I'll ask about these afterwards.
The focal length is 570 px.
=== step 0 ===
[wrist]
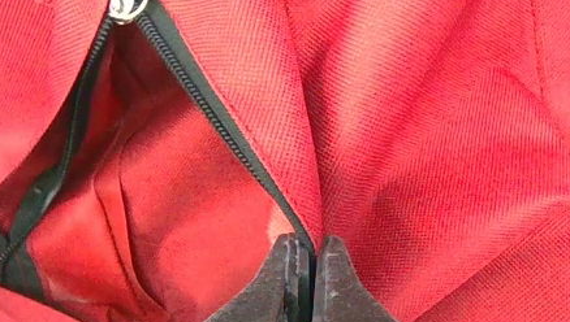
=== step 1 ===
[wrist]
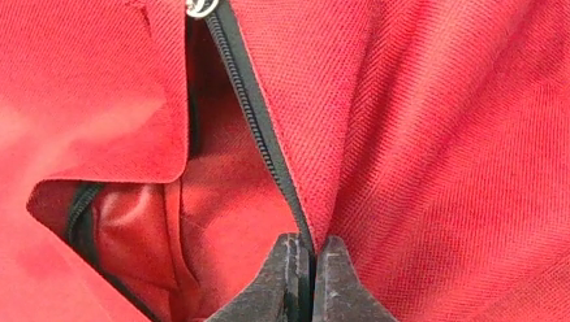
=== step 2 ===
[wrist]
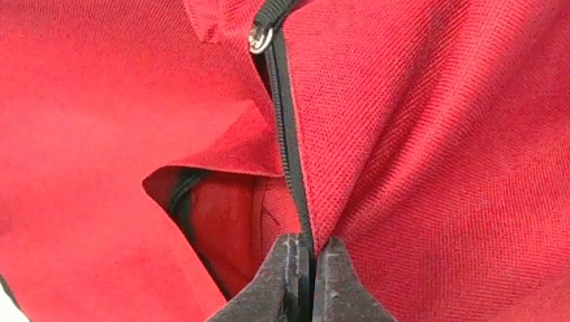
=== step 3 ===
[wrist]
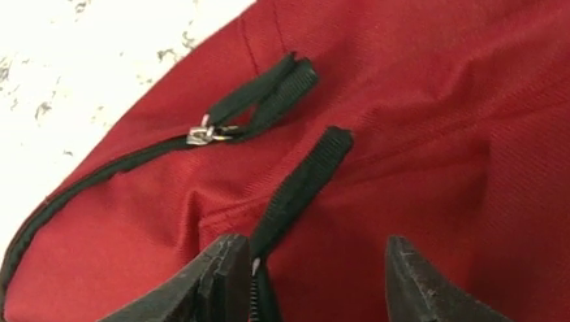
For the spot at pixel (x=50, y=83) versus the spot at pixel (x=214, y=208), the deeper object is the spot at pixel (x=50, y=83).
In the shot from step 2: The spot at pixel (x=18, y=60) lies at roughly 312 millimeters from the camera.
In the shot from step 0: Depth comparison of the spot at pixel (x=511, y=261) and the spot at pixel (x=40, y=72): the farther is the spot at pixel (x=40, y=72).
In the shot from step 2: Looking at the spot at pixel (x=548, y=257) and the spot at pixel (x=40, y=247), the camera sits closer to the spot at pixel (x=548, y=257).
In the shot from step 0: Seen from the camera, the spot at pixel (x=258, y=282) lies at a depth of 108 millimeters.
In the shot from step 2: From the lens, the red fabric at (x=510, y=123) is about 210 millimeters away.
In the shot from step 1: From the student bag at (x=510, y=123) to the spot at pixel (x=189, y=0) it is 127 millimeters.
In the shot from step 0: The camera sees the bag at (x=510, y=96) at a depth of 202 millimeters.
